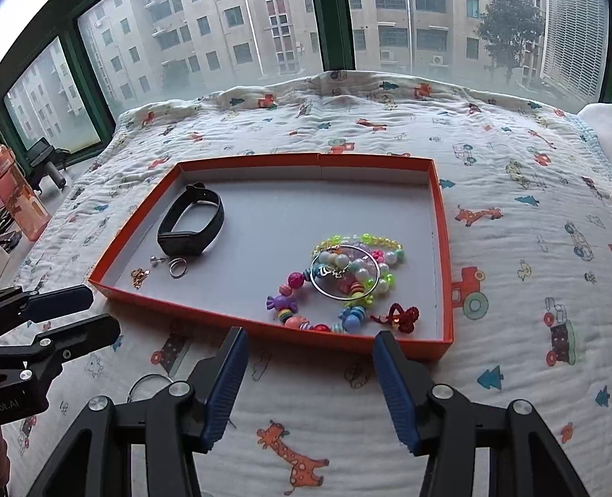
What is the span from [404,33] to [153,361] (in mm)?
577

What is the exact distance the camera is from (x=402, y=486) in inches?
4.32

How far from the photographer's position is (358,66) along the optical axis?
439 millimetres

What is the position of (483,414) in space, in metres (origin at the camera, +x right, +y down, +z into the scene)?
(0.053, 0.050, 0.064)

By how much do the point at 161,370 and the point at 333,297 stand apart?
0.137 m

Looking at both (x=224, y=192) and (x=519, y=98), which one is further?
(x=519, y=98)

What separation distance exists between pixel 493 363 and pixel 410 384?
11.6 cm

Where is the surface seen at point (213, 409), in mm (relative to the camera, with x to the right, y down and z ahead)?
(-27, 46, 71)

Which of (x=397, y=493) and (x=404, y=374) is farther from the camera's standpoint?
(x=397, y=493)

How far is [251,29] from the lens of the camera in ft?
1.364

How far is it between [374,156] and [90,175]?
54.2cm

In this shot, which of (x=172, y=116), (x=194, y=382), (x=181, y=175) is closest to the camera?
(x=194, y=382)

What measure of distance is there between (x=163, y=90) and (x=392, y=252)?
0.620 meters

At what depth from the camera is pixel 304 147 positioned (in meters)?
0.353

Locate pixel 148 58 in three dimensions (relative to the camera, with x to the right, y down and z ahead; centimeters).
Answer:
(-35.0, -42.6, 46.5)

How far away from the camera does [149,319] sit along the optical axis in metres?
0.213

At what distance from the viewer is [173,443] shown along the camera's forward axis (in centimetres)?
5.2

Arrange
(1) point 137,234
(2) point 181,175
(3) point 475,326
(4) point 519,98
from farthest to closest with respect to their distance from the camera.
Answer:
(4) point 519,98, (2) point 181,175, (1) point 137,234, (3) point 475,326

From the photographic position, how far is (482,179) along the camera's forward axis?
0.267 m

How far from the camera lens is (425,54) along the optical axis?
398mm

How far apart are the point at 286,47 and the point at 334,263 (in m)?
0.452

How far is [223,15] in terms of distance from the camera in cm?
39.6
